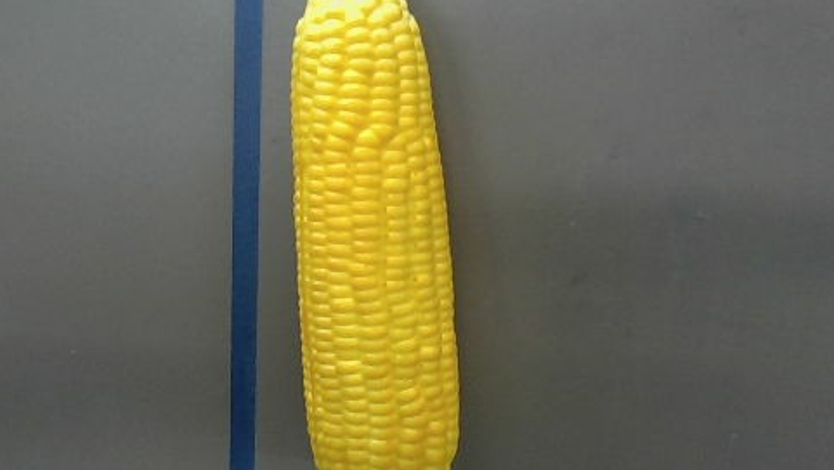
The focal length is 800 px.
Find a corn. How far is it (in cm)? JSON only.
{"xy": [380, 366], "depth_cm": 23.6}
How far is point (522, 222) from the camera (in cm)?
26.6
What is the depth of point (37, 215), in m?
0.299
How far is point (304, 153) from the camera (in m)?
0.236
